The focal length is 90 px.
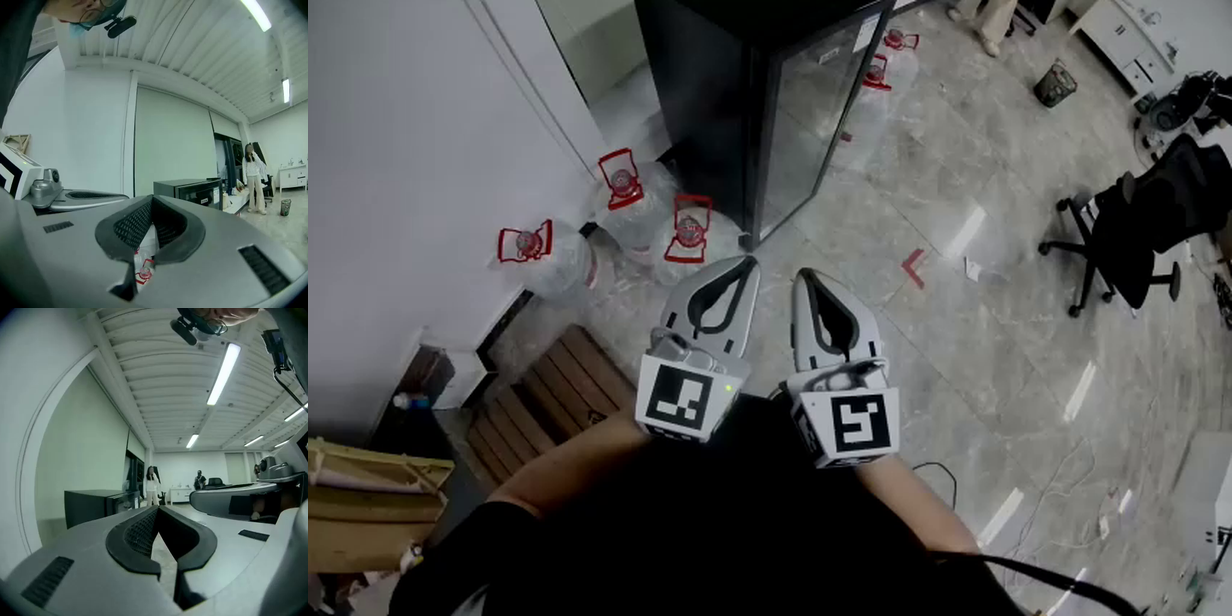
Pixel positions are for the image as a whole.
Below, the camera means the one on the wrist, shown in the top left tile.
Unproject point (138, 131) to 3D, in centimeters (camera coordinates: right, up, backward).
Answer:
(-22.1, 30.5, -122.7)

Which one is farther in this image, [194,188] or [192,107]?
[192,107]

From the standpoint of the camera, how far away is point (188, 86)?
153.9 centimetres

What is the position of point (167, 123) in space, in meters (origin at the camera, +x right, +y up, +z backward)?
(0.221, 0.487, -1.429)

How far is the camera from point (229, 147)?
7.278 ft

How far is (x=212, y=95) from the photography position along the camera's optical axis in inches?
70.86

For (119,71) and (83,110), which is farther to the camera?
(119,71)

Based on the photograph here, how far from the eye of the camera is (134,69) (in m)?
1.186

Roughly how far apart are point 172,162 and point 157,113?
2.703 feet

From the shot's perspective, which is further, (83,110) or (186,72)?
(186,72)

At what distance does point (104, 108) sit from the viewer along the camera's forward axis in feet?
3.155

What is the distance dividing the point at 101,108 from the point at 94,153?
0.554 meters

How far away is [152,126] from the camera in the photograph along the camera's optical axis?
1.323 m

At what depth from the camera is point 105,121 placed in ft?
3.104

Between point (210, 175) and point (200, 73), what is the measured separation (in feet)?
7.033

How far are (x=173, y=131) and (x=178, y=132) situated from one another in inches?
4.20

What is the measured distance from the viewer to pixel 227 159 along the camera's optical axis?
2259mm
